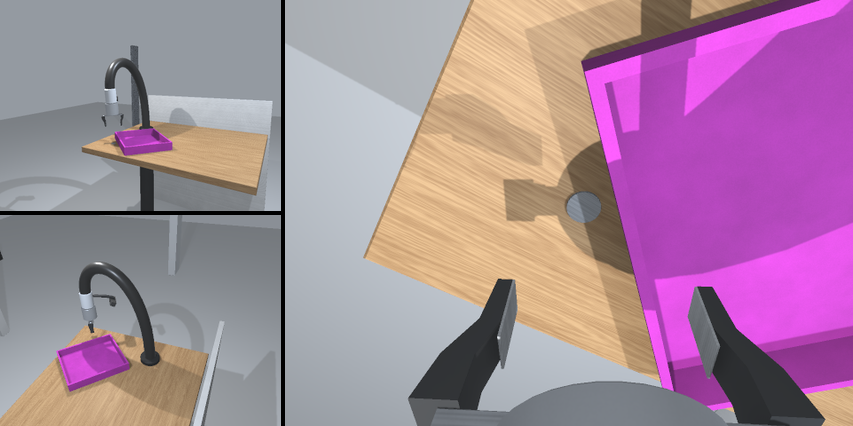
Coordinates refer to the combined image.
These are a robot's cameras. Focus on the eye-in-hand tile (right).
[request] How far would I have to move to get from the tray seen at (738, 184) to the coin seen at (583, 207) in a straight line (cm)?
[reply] 9.9
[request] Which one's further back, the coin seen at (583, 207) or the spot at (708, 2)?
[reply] coin seen at (583, 207)
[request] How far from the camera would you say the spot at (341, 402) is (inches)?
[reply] 53.3
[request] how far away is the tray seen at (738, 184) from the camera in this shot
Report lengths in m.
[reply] 0.227
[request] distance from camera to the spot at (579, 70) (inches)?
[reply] 7.7
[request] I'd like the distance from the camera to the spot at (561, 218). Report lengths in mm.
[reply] 241
